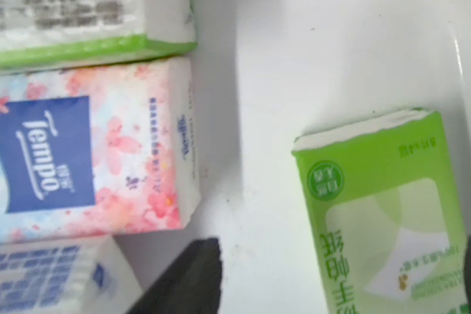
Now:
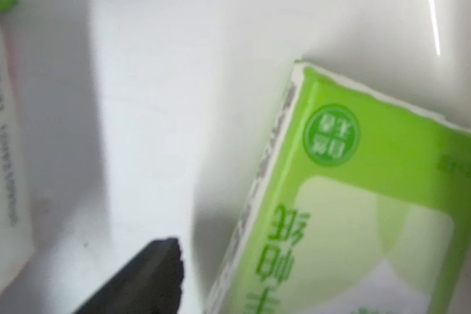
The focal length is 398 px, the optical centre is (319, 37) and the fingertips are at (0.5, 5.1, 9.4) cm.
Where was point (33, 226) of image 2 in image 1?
[200, 184]
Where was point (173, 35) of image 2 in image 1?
[285, 64]
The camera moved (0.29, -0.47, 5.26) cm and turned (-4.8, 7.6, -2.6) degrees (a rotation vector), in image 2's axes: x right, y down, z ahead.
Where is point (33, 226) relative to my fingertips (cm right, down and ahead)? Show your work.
Same point in image 1: (200, 184)
Lens distortion: small
Corrected for the turn = (200, 184) rotated by (4.8, -7.6, 2.6) degrees = (138, 147)
Disparity in x = 138 - 33 = 105 px
Pixels from centre = 138 - 319 = -181 px
Depth = (focal length × move right - pixels from centre × move ahead) / disparity = (398 × 0.29 - (-181) × 5.26) / 105 = (115.42 - (-952.06)) / 105 = 1067.48 / 105 = 10.2 cm
Right of the camera ≈ -7.4 cm
Down from the camera ≈ 4.5 cm
From the fingertips = (right, down, depth) - fingertips = (-7.4, 4.5, 10.2) - (0.5, 5.1, 9.4) = (-7.9, -0.6, 0.8) cm
Between the fingers? no
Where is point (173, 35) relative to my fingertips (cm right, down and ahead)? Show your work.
Same point in image 1: (285, 64)
Lens distortion: small
Corrected for the turn = (285, 64) rotated by (4.8, -7.6, 2.6) degrees = (231, 28)
Disparity in x = 231 - 173 = 58 px
Pixels from centre = 231 - 319 = -88 px
Depth = (focal length × move right - pixels from centre × move ahead) / disparity = (398 × 0.29 - (-88) × 5.26) / 58 = (115.42 - (-462.88)) / 58 = 578.3 / 58 = 10.0 cm
Right of the camera = (x - centre x) × depth / focal length = (173 - 319) × 10.0 / 398 = -3.7 cm
Down from the camera = (y - centre y) × depth / focal length = (35 - 37) × 10.0 / 398 = -0.1 cm
From the fingertips = (right, down, depth) - fingertips = (-3.7, -0.1, 10.0) - (0.5, 5.1, 9.4) = (-4.2, -5.2, 0.6) cm
Between the fingers? no
